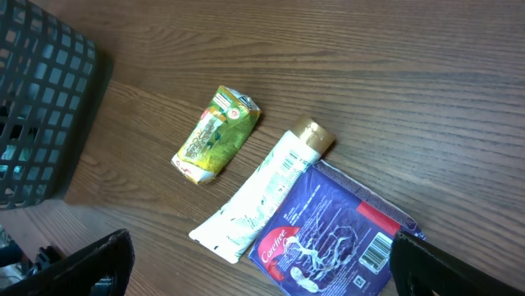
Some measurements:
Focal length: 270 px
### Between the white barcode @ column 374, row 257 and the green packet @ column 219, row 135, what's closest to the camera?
The white barcode.

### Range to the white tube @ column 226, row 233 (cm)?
31.7 centimetres.

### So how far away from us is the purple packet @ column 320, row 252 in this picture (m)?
0.250 metres.

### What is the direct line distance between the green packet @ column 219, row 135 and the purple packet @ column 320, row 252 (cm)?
19.0 centimetres.

